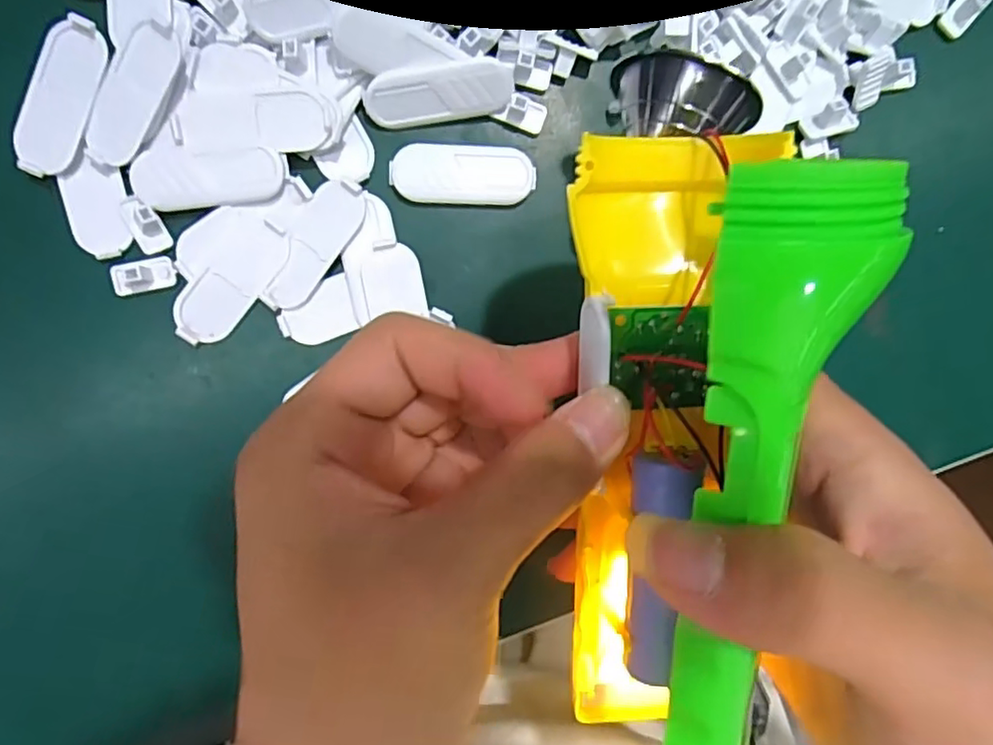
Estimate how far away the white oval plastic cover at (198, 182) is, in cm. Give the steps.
Opposite edges: (129, 182), (287, 167)
True size ≈ 5.2 cm
Size in the image = √((287 − 129)² + (182 − 167)²) = 159 px
Focal length ≈ 630 px
Distance = focal length × true size / size in the image = 630 × 5.2 / 159 = 20.6 cm
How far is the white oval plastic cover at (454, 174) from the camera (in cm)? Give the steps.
Opposite edges: (389, 172), (537, 177)
True size ≈ 5.2 cm
Size in the image = √((537 − 389)² + (177 − 172)²) = 148 px
Distance = focal length × true size / size in the image = 630 × 5.2 / 148 = 22.1 cm
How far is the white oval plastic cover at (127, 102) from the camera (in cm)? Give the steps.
Opposite edges: (163, 26), (102, 165)
True size ≈ 4.9 cm
Size in the image = √((163 − 102)² + (165 − 26)²) = 152 px
Distance = focal length × true size / size in the image = 630 × 4.9 / 152 = 20.3 cm
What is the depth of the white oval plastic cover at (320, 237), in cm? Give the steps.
Opposite edges: (355, 184), (268, 305)
True size ≈ 5.1 cm
Size in the image = √((355 − 268)² + (305 − 184)²) = 149 px
Distance = focal length × true size / size in the image = 630 × 5.1 / 149 = 21.6 cm
